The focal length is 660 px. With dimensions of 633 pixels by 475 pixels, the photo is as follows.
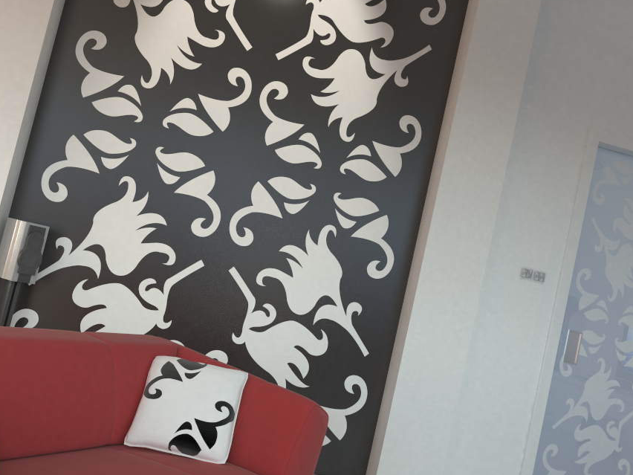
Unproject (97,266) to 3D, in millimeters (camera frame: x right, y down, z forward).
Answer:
(-1277, 169, 3841)

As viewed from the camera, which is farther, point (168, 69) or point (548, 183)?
point (548, 183)

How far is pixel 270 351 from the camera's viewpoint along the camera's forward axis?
4.00 metres

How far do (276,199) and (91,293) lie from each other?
3.99 ft

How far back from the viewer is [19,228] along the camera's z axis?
11.6ft

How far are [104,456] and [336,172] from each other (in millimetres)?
2276

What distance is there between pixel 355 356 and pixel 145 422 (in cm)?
180

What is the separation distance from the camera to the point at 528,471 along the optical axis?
4.24 m

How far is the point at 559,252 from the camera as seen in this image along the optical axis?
14.2 ft

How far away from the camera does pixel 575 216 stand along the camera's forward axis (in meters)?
4.34

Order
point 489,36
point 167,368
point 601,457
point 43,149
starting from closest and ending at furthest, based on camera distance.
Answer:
1. point 167,368
2. point 43,149
3. point 489,36
4. point 601,457

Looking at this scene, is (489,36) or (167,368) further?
(489,36)

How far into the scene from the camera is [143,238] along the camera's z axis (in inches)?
153

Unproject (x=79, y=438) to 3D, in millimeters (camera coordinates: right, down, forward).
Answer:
(-855, 727, 2382)

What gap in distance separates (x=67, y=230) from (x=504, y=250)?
2702 millimetres

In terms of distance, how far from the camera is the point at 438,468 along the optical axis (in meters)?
3.95

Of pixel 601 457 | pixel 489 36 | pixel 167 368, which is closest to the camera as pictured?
pixel 167 368

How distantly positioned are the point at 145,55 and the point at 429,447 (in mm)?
2882

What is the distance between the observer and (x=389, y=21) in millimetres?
4183

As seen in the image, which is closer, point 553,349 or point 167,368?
point 167,368

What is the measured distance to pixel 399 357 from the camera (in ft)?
13.0

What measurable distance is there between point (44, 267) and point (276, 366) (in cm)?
148

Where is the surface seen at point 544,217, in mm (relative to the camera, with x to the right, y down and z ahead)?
(1493, -132, 4326)
